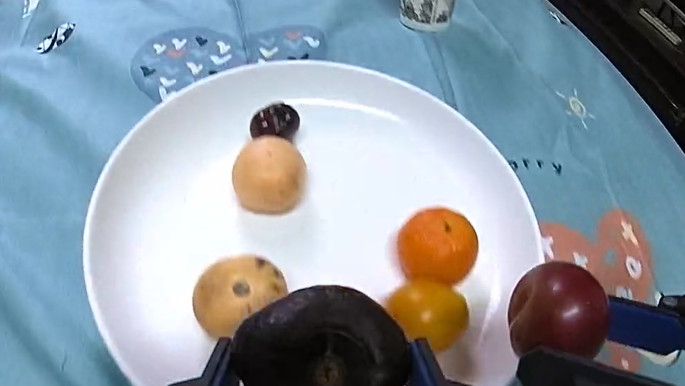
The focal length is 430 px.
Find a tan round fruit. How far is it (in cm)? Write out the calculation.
Pixel: (241, 283)
Edges: (196, 319), (271, 263)
Apparent size = √((271 − 196)² + (319 − 263)²) = 94 px
True size ≈ 4.3 cm
Depth = focal length × true size ÷ apparent size = 430 × 4.3 ÷ 94 = 19.7 cm
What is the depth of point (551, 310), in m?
0.118
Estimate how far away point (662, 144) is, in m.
0.336
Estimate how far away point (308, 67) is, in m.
0.283
